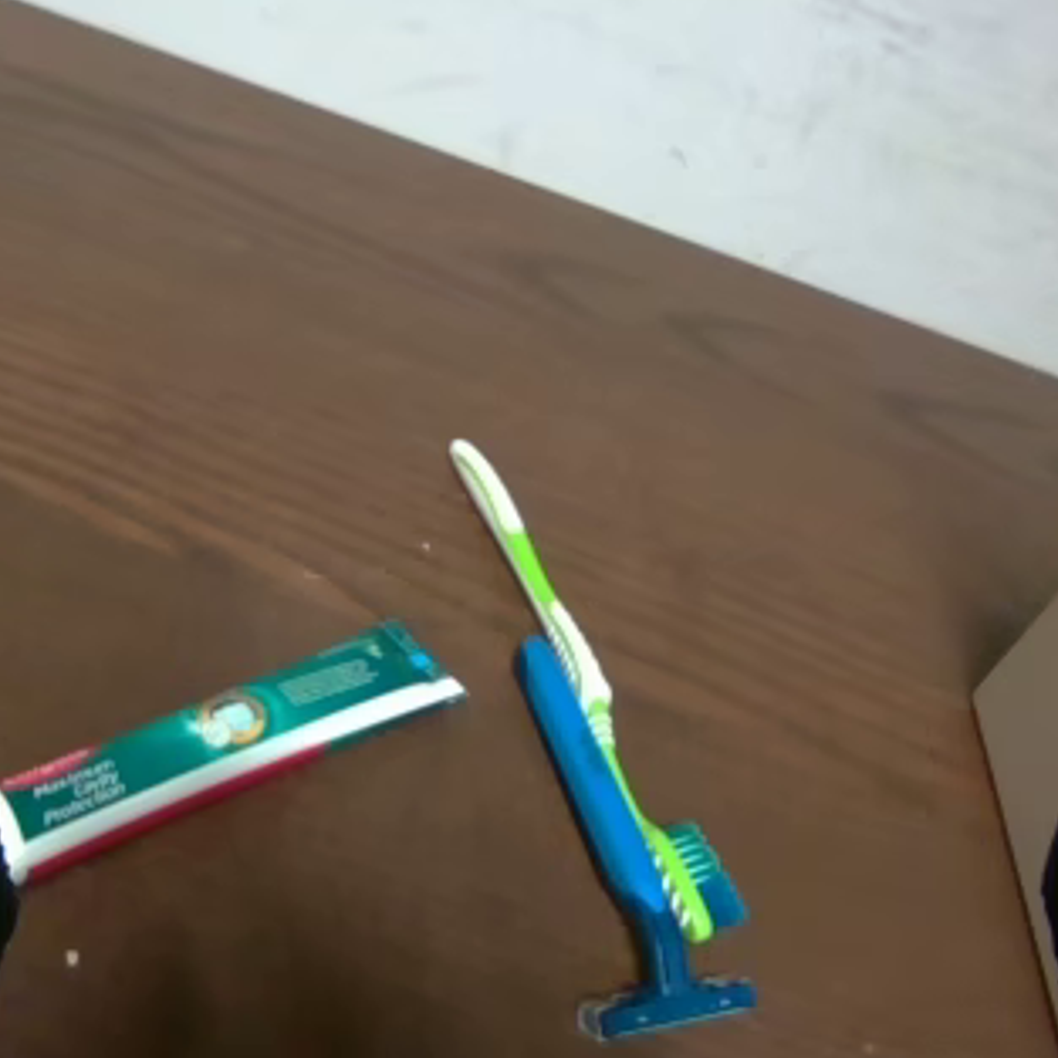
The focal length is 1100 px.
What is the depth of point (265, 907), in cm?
24.7
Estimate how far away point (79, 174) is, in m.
0.467
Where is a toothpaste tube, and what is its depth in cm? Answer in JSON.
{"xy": [136, 779], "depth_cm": 23.9}
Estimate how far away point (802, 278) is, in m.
0.610
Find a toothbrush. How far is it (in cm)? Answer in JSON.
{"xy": [691, 877], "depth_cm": 27.4}
